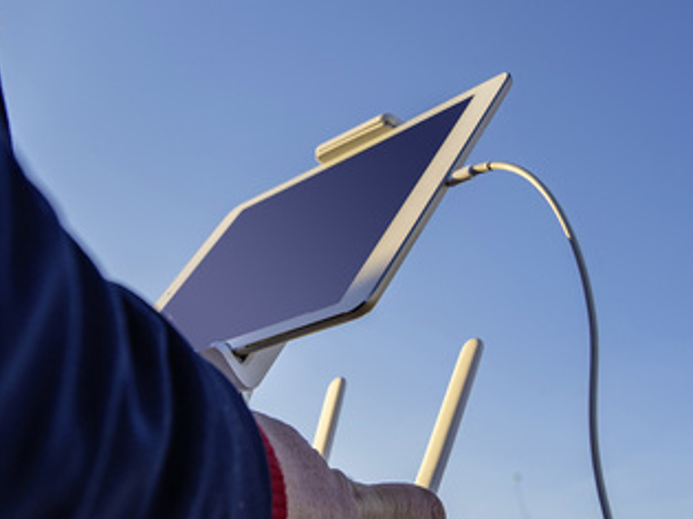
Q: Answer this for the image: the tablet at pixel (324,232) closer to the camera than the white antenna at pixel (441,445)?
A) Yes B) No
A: B
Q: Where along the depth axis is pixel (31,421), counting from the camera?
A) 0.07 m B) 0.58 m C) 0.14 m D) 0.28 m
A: D
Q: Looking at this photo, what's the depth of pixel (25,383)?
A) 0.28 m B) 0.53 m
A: A
